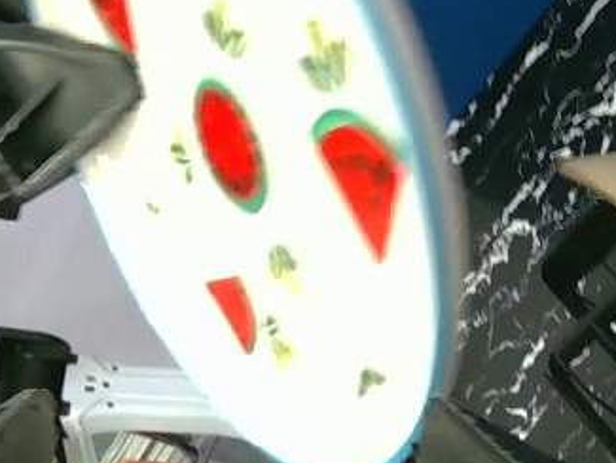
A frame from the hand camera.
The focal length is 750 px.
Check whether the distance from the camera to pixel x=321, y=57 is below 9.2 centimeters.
Nope

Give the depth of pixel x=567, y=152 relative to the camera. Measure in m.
Looks like 0.719 meters.

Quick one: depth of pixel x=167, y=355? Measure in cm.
95.6 centimeters, roughly.

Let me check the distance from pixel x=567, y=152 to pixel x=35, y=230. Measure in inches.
Around 21.8 inches, point to point.

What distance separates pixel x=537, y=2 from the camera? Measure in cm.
Roughly 81.2 centimeters.

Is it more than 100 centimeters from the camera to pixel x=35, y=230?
Nope

